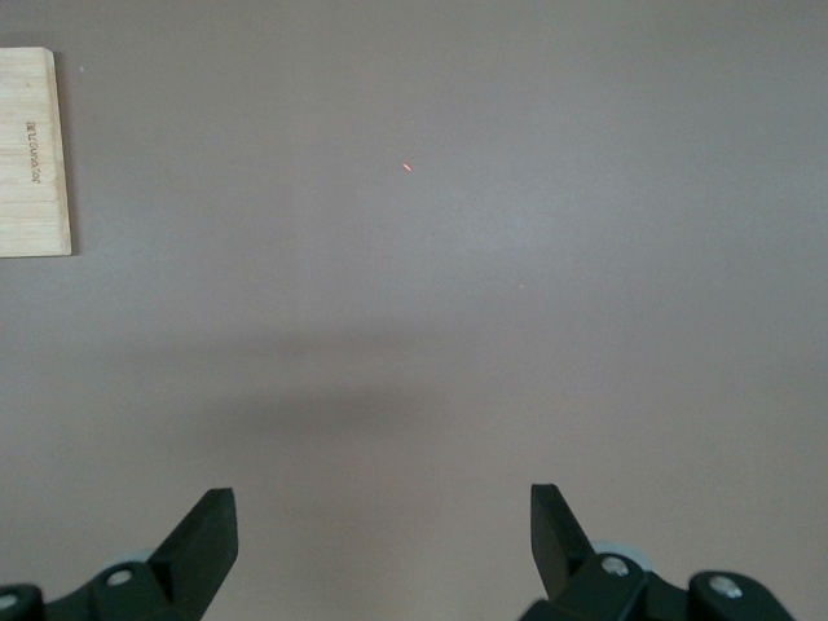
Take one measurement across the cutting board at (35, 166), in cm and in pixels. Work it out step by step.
Actual size ≈ 23.9 cm
Edges: (35, 48), (35, 255)
Size in pixels = 255 - 48 = 207 px
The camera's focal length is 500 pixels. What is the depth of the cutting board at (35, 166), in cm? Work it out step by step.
Distance = focal length · actual size / size in pixels = 500 · 23.9 / 207 = 57.7 cm
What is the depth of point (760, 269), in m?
0.592
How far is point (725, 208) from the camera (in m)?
0.588
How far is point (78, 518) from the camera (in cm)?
63.4
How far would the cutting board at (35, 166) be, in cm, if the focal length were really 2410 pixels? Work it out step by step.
Distance = focal length · actual size / size in pixels = 2410 · 23.9 / 207 = 278.3 cm
